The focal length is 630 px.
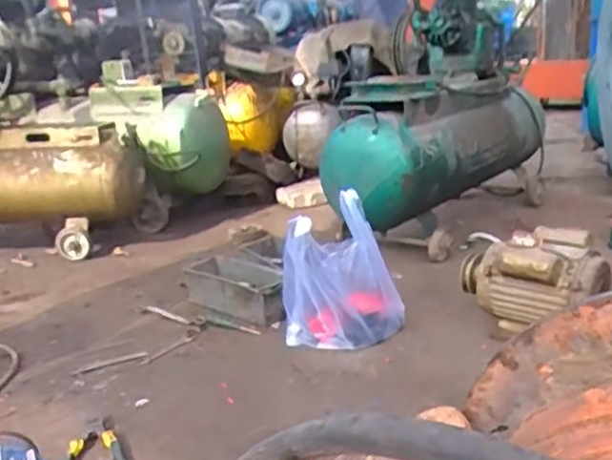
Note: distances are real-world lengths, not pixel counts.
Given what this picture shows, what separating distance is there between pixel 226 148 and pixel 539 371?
1854 millimetres

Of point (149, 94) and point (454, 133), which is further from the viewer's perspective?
point (149, 94)

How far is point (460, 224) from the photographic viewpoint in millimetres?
1975

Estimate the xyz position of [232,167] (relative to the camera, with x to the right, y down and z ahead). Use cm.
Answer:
(-28.0, -23.7, 240.8)

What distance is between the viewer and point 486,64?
6.067ft

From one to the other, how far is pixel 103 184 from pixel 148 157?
0.690ft

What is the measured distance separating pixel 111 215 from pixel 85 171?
22.0 cm

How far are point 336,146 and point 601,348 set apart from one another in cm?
115.0

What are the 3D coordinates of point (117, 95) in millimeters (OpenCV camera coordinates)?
(-659, -469, 2221)

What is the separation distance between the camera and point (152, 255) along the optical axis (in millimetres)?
2127

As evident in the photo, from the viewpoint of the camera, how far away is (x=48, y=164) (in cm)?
206.4

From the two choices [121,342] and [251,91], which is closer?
[121,342]

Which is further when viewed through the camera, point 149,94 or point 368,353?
point 149,94

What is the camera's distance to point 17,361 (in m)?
1.398

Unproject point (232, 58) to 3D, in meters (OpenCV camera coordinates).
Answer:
(-0.253, -0.585, 2.170)

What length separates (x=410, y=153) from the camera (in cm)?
150.1

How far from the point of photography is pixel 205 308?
1524 millimetres

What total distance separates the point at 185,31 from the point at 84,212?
2.384 ft

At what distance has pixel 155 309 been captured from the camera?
1601mm

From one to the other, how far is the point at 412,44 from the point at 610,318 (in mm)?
1552

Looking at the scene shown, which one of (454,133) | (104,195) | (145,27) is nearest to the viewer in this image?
(454,133)

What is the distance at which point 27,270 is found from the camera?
2.019 meters

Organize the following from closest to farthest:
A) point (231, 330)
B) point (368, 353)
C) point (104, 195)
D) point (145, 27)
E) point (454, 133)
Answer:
point (368, 353) < point (231, 330) < point (454, 133) < point (104, 195) < point (145, 27)
